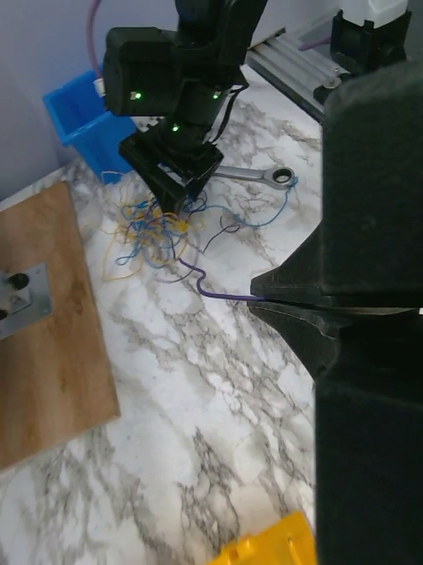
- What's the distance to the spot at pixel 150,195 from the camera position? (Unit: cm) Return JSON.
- {"value_cm": 56.9}
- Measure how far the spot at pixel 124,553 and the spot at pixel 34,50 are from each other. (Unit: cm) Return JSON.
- {"value_cm": 69.2}
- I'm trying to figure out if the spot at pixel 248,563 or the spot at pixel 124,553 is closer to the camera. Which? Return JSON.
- {"value": "spot at pixel 248,563"}
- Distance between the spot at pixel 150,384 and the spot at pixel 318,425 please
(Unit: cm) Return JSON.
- {"value_cm": 40.8}
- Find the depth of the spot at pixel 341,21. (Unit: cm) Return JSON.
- {"value_cm": 42.6}
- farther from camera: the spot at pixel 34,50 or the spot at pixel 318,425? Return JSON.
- {"value": "spot at pixel 34,50"}
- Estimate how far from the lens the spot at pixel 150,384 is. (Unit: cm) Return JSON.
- {"value_cm": 41.6}
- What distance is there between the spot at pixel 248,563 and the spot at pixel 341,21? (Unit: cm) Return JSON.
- {"value_cm": 57.5}
